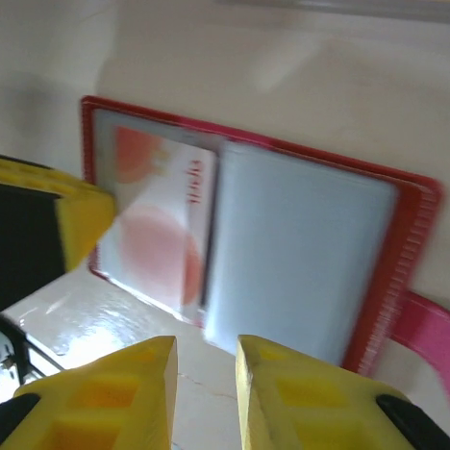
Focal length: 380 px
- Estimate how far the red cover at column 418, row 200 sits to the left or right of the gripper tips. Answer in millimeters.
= 65 to the right
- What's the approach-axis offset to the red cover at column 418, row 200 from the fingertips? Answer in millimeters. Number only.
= 38
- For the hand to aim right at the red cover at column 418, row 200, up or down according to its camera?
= up
